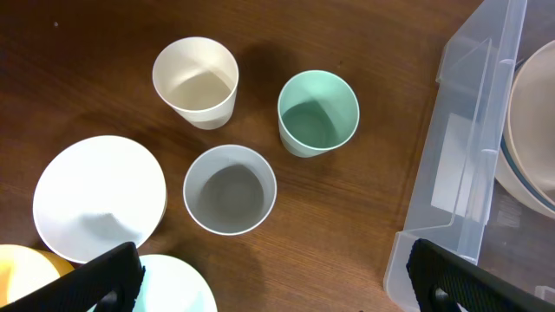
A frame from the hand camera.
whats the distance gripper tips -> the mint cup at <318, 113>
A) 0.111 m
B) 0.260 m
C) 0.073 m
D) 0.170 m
B)

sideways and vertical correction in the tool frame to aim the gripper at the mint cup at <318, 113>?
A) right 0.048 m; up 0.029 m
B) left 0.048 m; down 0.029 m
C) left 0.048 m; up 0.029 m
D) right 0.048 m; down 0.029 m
D)

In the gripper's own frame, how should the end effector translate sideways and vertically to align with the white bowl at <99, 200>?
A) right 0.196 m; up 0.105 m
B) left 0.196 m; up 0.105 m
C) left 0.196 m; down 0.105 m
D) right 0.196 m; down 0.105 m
C)

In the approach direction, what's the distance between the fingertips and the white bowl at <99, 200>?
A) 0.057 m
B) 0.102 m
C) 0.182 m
C)

